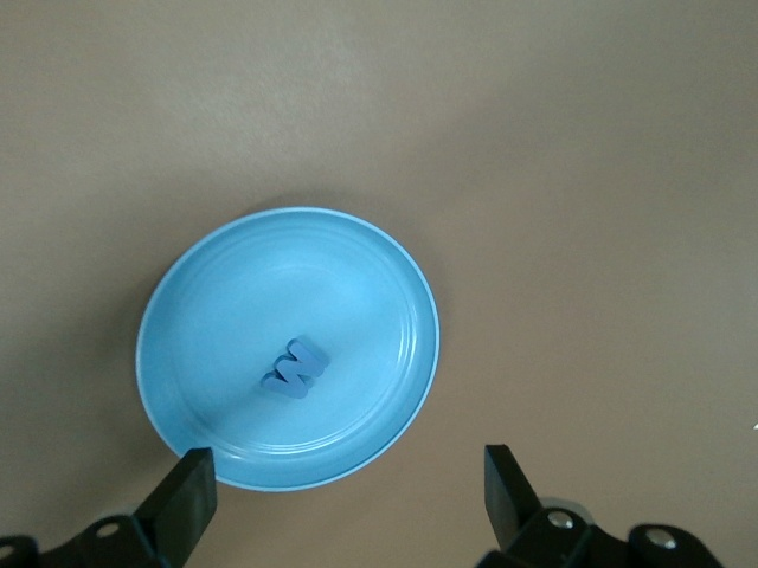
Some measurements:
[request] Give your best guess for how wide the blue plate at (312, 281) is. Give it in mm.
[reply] 195
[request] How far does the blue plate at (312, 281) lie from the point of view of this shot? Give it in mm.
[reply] 314
